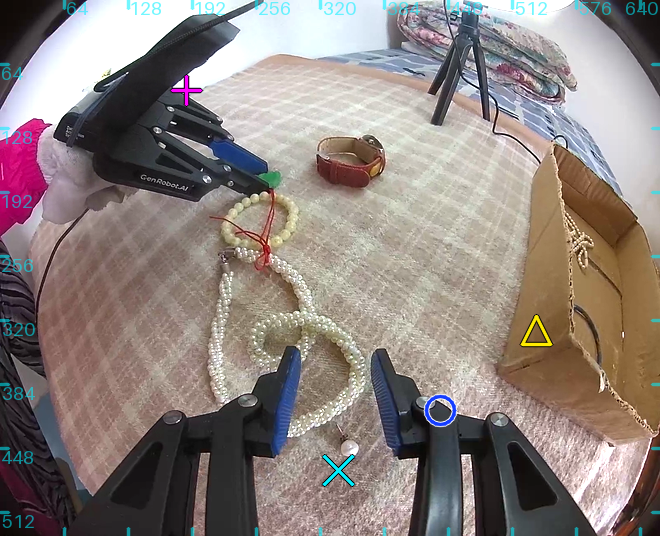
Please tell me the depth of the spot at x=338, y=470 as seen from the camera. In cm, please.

10.4

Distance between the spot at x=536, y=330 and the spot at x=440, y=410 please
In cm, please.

7.7

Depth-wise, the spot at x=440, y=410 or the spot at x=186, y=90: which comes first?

spot at x=440, y=410

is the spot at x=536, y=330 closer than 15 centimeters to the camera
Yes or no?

Yes.

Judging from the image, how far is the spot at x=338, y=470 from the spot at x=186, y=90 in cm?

66.3

